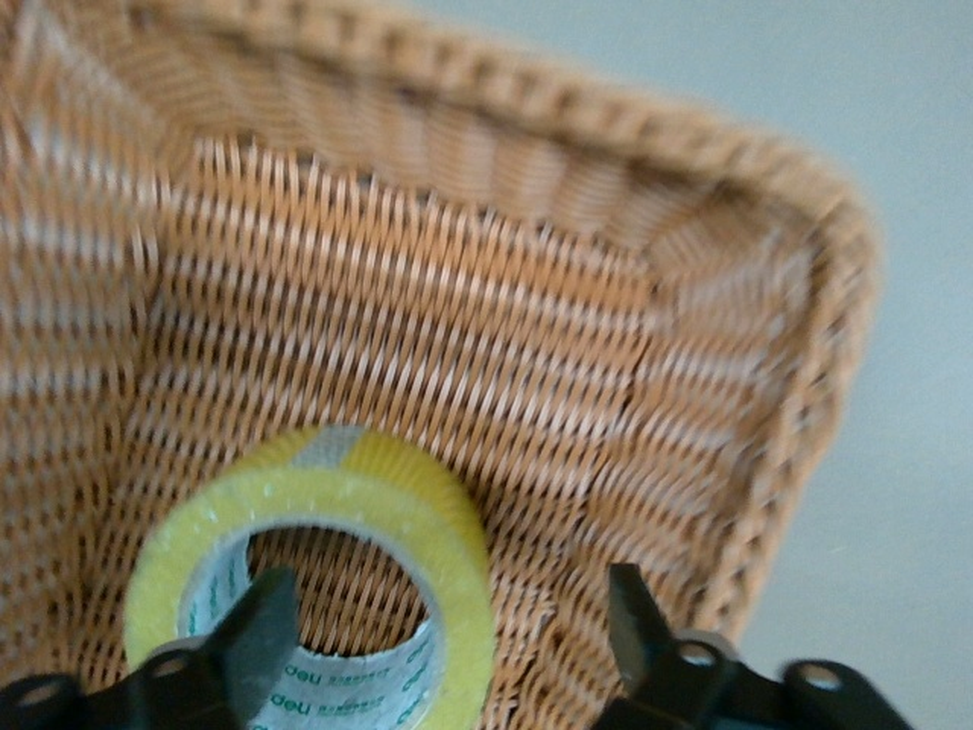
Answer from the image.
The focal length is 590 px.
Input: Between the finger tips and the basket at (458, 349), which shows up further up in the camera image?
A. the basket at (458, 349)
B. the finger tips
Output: A
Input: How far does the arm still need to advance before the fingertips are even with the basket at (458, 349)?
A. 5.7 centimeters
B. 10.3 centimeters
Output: A
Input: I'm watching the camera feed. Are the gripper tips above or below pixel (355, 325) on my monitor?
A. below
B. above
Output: A
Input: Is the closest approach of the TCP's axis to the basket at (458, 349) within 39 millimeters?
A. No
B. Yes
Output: A
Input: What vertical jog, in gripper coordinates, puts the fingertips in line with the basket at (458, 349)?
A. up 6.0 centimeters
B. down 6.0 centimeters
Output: A
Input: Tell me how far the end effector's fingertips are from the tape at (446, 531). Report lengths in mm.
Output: 14 millimeters
